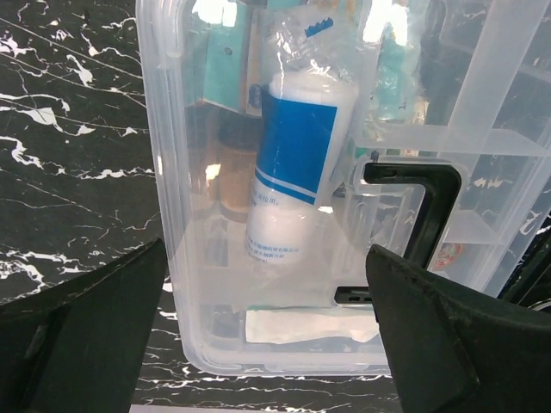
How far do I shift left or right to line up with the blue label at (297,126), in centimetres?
My estimate is 1.2cm to the right.
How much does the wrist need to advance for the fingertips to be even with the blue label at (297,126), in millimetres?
18mm from the fingertips.
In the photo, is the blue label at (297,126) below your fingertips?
No.
